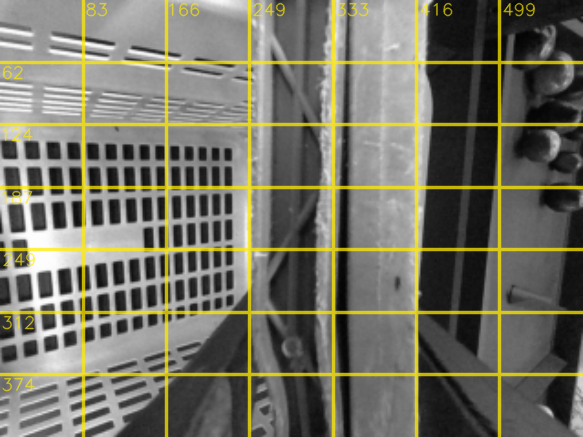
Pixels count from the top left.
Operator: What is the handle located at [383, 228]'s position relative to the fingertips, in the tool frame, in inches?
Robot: right 0.4, then up 1.2, then back 0.5
